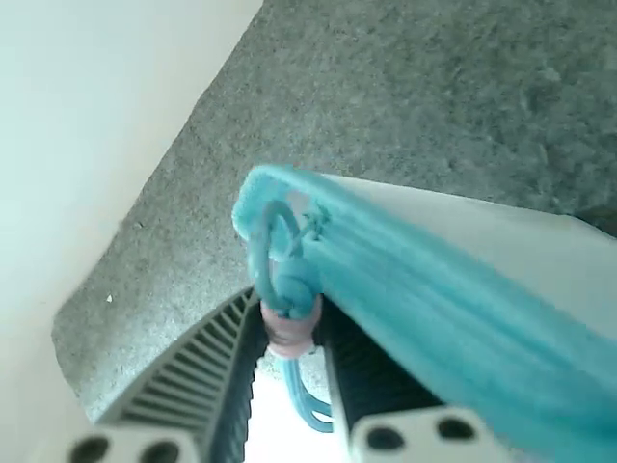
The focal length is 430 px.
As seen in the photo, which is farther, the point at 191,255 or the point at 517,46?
the point at 191,255

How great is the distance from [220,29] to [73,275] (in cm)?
36.7

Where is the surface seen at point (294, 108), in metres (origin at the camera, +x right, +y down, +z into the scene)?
(-0.012, -0.105, 0.361)

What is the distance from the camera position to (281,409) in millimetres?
382

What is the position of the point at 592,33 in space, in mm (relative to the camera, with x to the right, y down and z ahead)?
(168, -119, 257)

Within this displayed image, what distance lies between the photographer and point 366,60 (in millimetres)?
328

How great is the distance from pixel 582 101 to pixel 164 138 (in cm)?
40.3

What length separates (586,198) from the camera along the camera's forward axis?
0.261 metres

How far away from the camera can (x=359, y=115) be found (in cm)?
33.2

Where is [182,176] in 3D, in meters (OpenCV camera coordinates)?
(-0.127, -0.059, 0.439)

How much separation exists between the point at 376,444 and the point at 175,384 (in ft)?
0.140

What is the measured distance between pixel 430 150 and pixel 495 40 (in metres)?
0.079

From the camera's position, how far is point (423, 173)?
31.1 cm

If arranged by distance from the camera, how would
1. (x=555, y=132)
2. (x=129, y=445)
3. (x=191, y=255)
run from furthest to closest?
(x=191, y=255) > (x=555, y=132) > (x=129, y=445)

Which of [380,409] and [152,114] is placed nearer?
[380,409]

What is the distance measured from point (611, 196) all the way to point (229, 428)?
0.867 feet

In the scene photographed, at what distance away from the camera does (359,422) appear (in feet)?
0.260

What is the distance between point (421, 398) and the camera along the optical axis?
0.084m

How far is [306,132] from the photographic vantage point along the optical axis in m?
0.357

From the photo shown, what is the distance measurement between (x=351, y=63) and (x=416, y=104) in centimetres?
6.4

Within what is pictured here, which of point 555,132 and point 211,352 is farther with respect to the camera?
point 555,132

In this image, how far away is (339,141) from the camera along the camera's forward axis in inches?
13.47

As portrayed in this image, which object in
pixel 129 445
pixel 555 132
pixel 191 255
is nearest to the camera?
pixel 129 445
